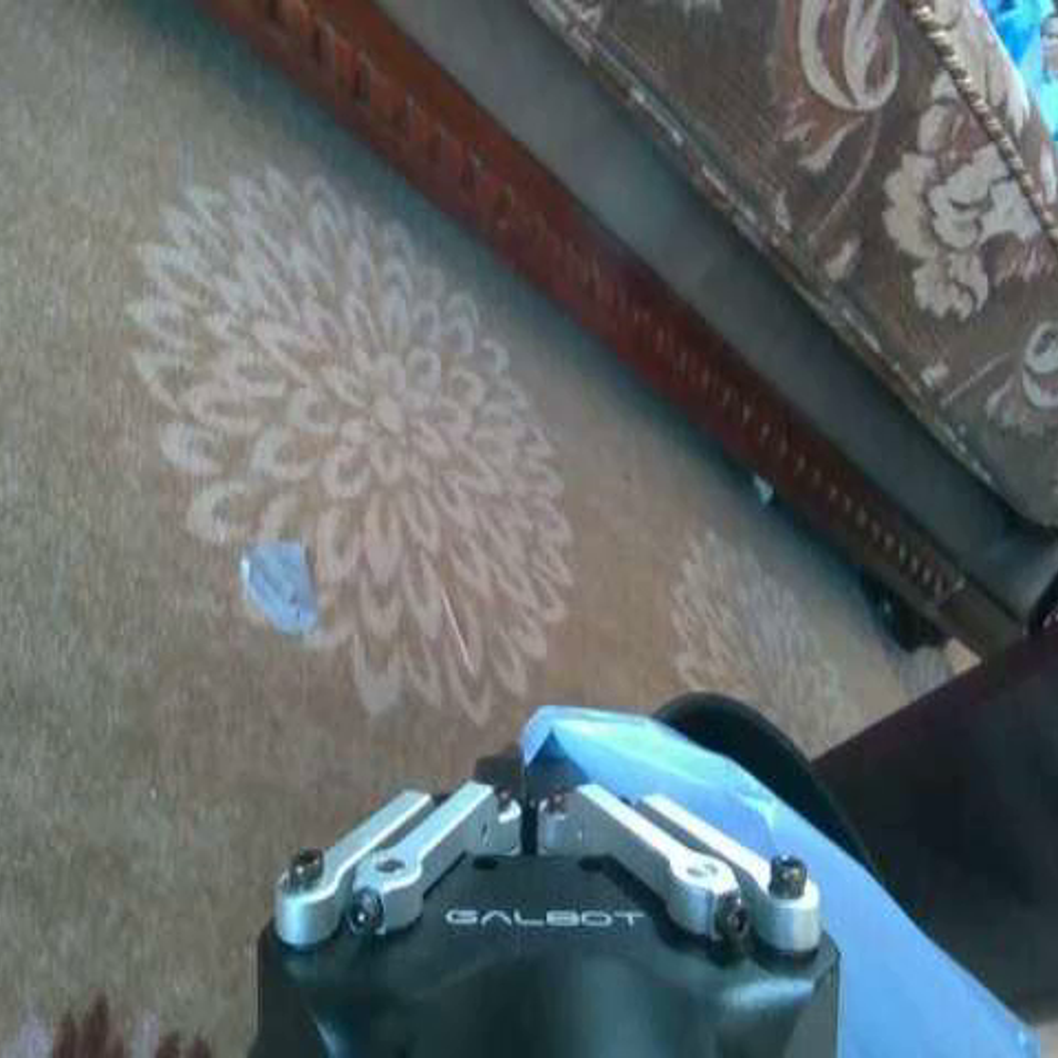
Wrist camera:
Tell me if the small blue scrap at column 278, row 583 would slide into a 11 centimeters opening without touching the sides. (yes/no)
yes

